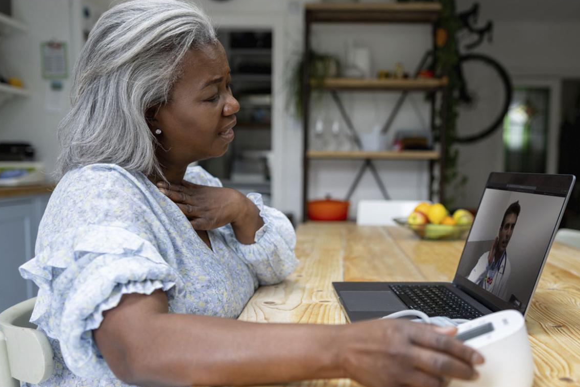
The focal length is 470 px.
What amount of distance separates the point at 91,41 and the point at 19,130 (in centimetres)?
321

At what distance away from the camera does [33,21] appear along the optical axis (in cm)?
332

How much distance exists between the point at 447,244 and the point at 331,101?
2340 mm

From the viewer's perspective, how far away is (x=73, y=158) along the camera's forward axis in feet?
2.54

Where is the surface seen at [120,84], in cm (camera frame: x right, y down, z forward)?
(-27, -17, 74)

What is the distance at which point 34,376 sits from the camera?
0.71 meters

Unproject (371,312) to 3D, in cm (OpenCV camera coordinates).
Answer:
(14, 21, 81)

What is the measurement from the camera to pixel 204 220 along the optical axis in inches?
36.6

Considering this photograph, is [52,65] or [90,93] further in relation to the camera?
[52,65]

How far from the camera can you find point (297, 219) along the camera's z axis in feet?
12.6

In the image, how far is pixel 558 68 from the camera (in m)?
4.95

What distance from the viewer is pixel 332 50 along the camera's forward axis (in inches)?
149

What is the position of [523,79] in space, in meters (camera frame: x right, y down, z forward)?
(2.59, -1.26, 5.13)

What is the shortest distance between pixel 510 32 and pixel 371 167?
8.17 feet

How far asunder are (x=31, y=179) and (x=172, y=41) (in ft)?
8.05

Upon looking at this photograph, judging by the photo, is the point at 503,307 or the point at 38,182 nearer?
the point at 503,307

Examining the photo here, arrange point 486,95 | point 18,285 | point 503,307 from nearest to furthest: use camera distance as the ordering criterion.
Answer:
point 503,307 → point 18,285 → point 486,95

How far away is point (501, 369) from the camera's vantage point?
49 cm

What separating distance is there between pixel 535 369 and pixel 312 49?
3.46m

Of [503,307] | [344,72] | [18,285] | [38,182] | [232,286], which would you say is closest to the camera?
[503,307]

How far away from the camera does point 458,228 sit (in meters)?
1.67

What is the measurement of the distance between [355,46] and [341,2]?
390 millimetres
